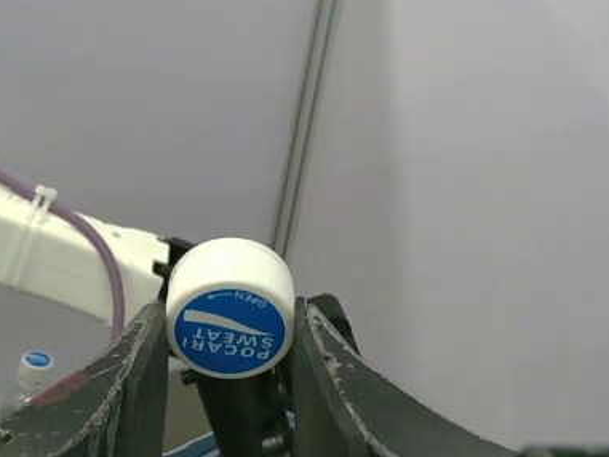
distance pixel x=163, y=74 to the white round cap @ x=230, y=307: 78.5 cm
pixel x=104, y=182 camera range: 86.6 cm
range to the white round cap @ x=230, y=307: 13.2 cm
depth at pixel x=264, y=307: 13.2 cm
